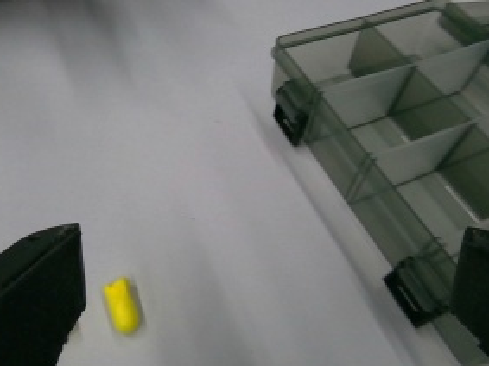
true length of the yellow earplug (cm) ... 2.4
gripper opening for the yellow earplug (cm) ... 1.2
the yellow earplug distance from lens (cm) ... 17.2
